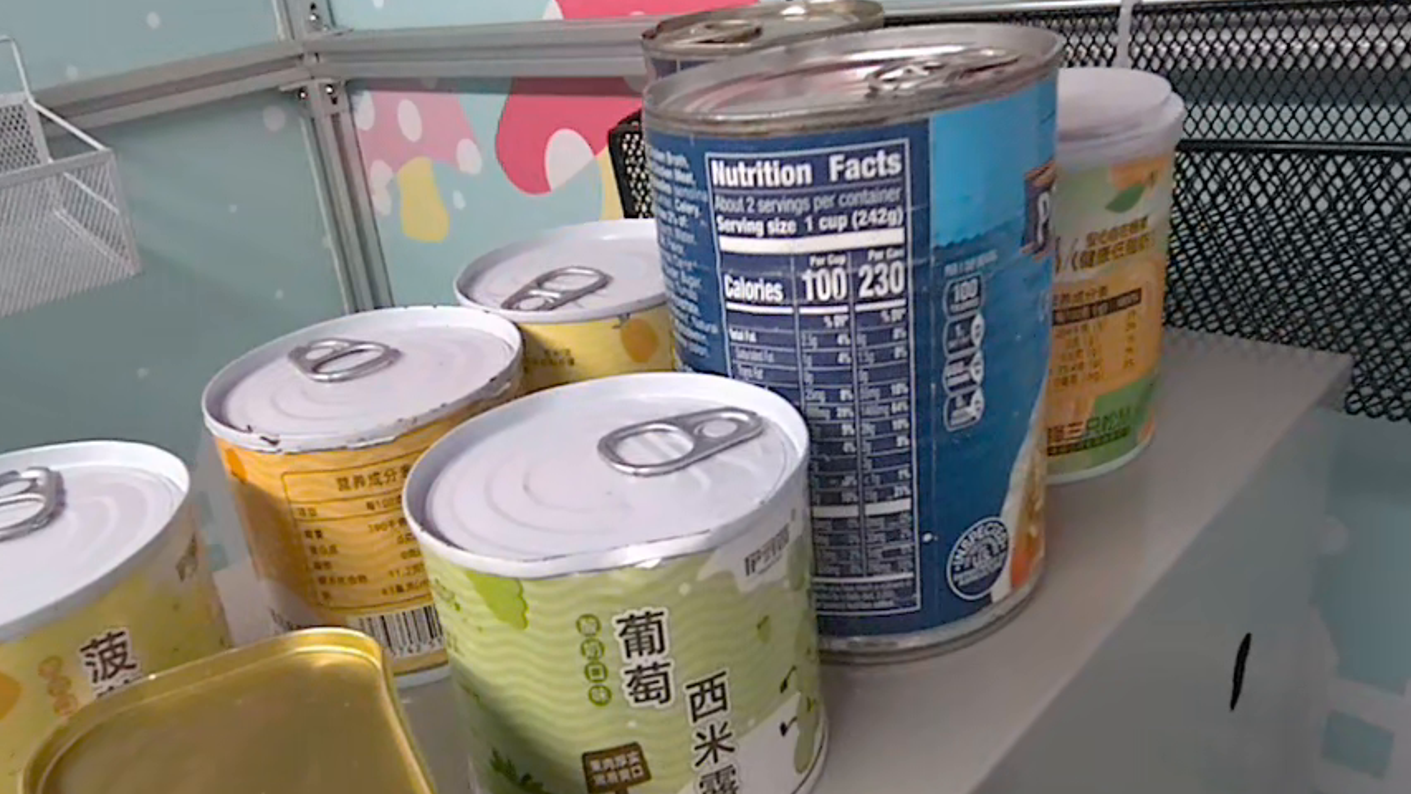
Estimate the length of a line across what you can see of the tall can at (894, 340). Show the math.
Actual size: about 7.5 cm
Edge pixels: (677, 340), (1049, 340)
Size in the image = 1049 - 677 = 372 px
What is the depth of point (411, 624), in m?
0.254
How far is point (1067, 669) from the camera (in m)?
0.235
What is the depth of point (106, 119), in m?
0.858
